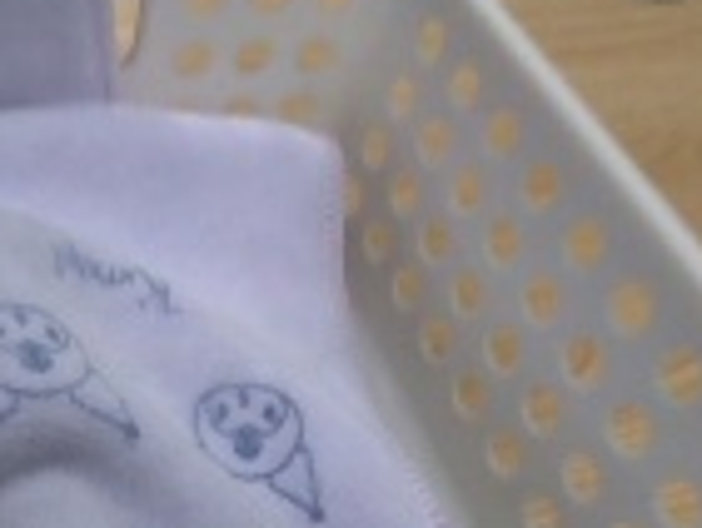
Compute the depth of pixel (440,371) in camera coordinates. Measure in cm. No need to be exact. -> Roughly 25 cm.
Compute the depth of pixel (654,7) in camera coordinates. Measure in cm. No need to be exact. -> Roughly 43 cm.
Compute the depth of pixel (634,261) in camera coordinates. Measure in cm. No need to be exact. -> Roughly 20 cm.
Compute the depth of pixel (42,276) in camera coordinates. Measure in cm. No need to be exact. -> Roughly 17 cm.
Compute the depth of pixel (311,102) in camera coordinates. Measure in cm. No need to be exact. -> Roughly 26 cm.
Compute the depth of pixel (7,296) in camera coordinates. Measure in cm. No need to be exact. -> Roughly 16 cm.
